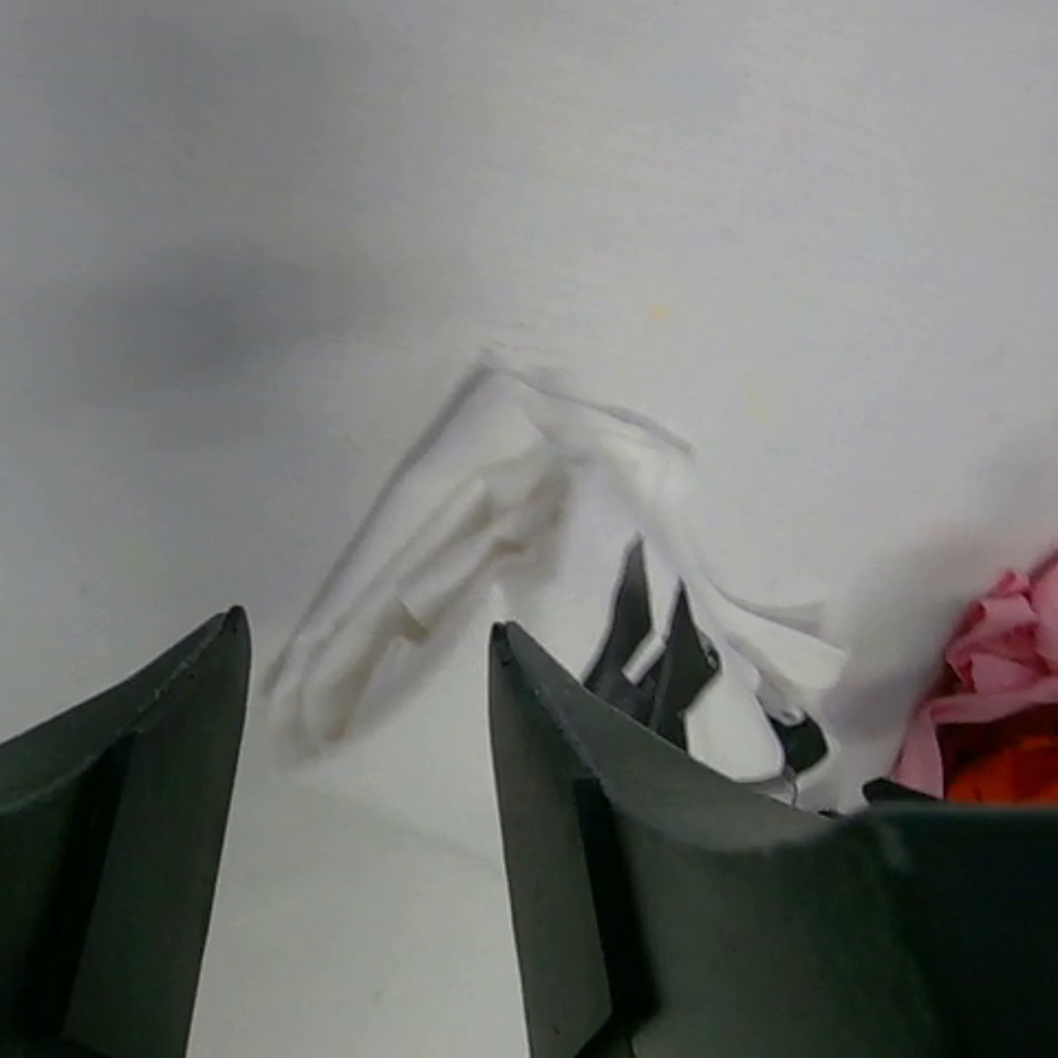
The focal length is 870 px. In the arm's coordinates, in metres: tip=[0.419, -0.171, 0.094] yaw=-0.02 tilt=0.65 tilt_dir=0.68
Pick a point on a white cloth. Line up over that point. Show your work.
White cloth: at (510, 516)
Going straight down, the gripper lands at: (209, 468)
Gap right in the image ~ 0.094 m
Gap up in the image ~ -0.036 m
Image right, in the arm's axes = (cos(yaw), sin(yaw)) = (cos(-0.02), sin(-0.02)) = (1.000, -0.020)
Image up, in the arm's axes = (-sin(yaw), cos(yaw)) = (0.020, 1.000)
Move = gap right * image right + gap up * image up = 0.094 * (1.000, -0.020) + (-0.036) * (0.020, 1.000) = (0.093, -0.038) m
New position = tip + move = (0.419, -0.171) + (0.093, -0.038) = (0.512, -0.209) m
Length of the move = sqrt(0.093**2 + (-0.038)**2) = 0.100 m
Lined up to begin with (within 0.02 m)? 0.100 >= 0.02, so no
